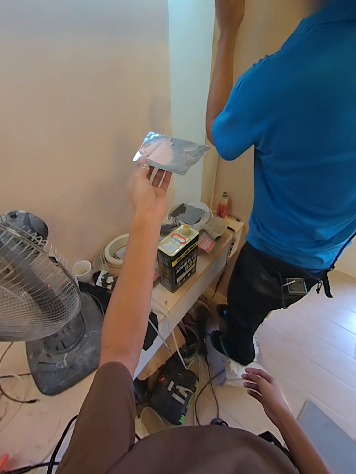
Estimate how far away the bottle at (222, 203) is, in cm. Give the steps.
Opposite edges: (226, 192), (220, 218)
Actual span: about 15.5 cm
Span in the image = sqrt((226 - 220)^2 + (218 - 192)^2) = 27 px
Focal length: about 200 px
Depth = focal length * actual span / span in the image = 200 * 15.5 / 27 = 114.8 cm
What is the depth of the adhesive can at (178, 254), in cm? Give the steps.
Opposite edges: (179, 225), (174, 292)
Actual span: about 27.6 cm
Span in the image = sqrt((179 - 174)^2 + (292 - 225)^2) = 67 px
Depth = focal length * actual span / span in the image = 200 * 27.6 / 67 = 82.4 cm
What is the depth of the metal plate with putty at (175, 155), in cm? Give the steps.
Opposite edges: (132, 160), (208, 147)
Actual span: about 15.6 cm
Span in the image = sqrt((208 - 132)^2 + (160 - 147)^2) = 77 px
Depth = focal length * actual span / span in the image = 200 * 15.6 / 77 = 40.5 cm
